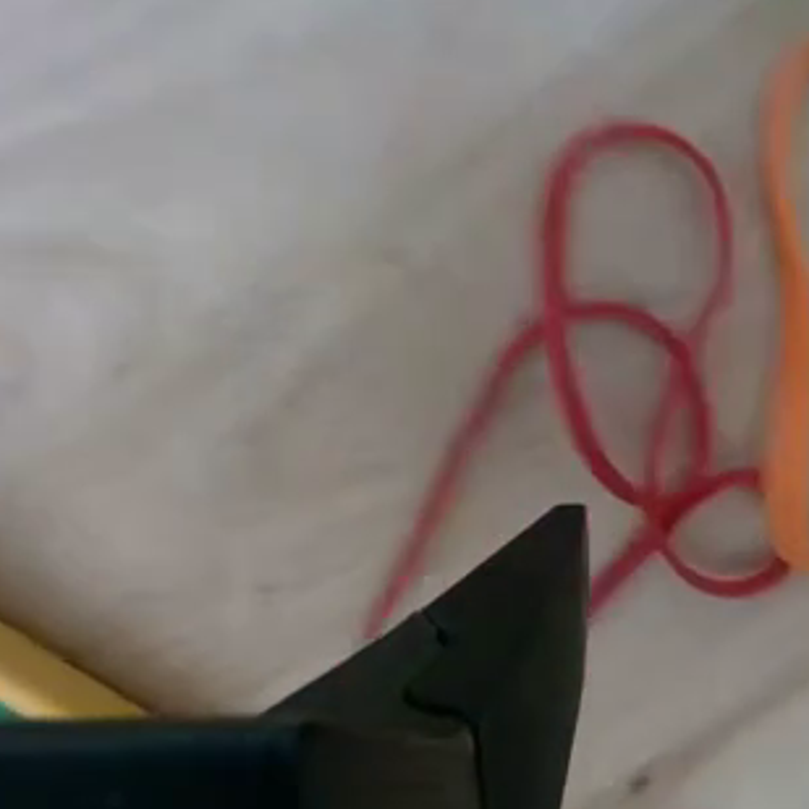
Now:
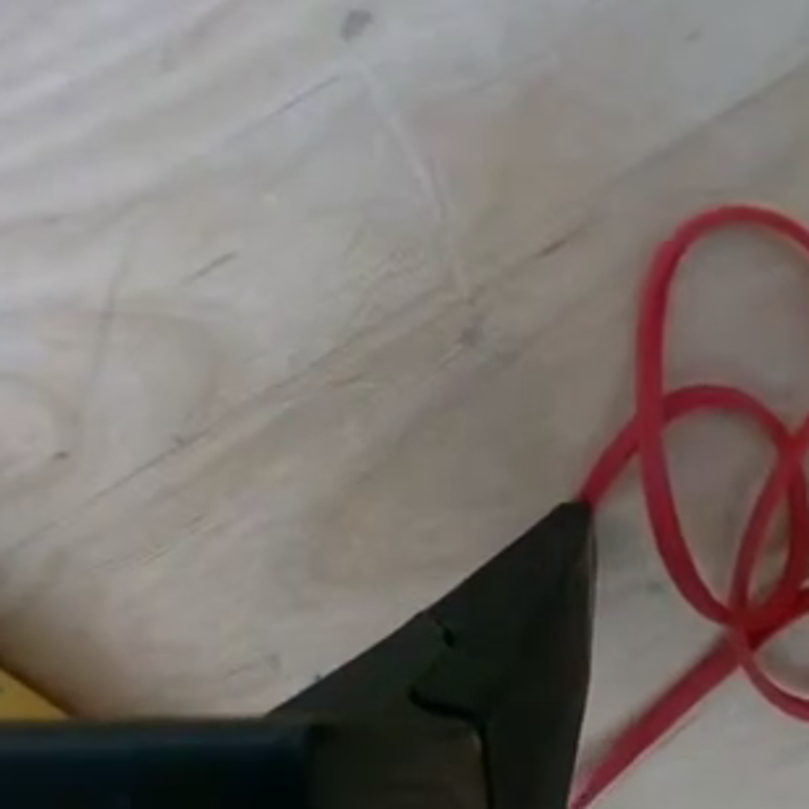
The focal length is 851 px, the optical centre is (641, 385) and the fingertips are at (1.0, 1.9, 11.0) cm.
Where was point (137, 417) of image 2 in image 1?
[78, 348]
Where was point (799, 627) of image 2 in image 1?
[707, 511]
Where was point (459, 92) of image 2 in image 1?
[363, 28]
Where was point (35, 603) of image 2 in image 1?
out of view
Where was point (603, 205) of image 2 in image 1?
[501, 128]
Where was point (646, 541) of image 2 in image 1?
[561, 436]
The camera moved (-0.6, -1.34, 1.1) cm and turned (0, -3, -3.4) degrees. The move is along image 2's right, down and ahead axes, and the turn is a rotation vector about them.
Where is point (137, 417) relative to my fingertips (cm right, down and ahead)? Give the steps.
Match in image 1: (78, 348)
Lens distortion: small
Corrected for the turn = (78, 348) rotated by (0, 3, 3.4) degrees = (143, 318)
Parallax in y = 318 − 417 = -99 px
Pixels from centre = 318 − 385 = -67 px
Depth = (focal length × move down − pixels from centre × move ahead) / parallax = (851 × (-1.34) − (-67) × 1.1) / (-99) = (-1140.34 − (-73.7)) / (-99) = -1066.64 / (-99) = 10.8 cm
Right of the camera = (x − centre x) × depth / focal length = (137 − 641) × 10.8 / 851 = -6.4 cm
Down from the camera = (y − centre y) × depth / focal length = (417 − 385) × 10.8 / 851 = 0.4 cm
From the fingertips = (right, down, depth) − fingertips = (-6.4, 0.4, 10.8) − (1.0, 1.9, 11.0) = (-7.4, -1.5, -0.2) cm
Between the fingers? no
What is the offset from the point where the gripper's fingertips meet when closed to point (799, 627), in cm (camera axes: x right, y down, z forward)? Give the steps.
Match in image 1: (707, 511)
Lens distortion: small
Corrected for the turn = (707, 511) rotated by (0, 3, 3.4) degrees = (744, 517)
Parallax in y = 517 − 627 = -110 px
Pixels from centre = 517 − 385 = 132 px
Depth = (focal length × move down − pixels from centre × move ahead) / parallax = (851 × (-1.34) − 132 × 1.1) / (-110) = (-1140.34 − 145.2) / (-110) = -1285.54 / (-110) = 11.7 cm
Right of the camera = (x − centre x) × depth / focal length = (799 − 641) × 11.7 / 851 = 2.2 cm
Down from the camera = (y − centre y) × depth / focal length = (627 − 385) × 11.7 / 851 = 3.3 cm
From the fingertips = (right, down, depth) − fingertips = (2.2, 3.3, 11.7) − (1.0, 1.9, 11.0) = (1.2, 1.4, 0.7) cm
Between the fingers? maybe
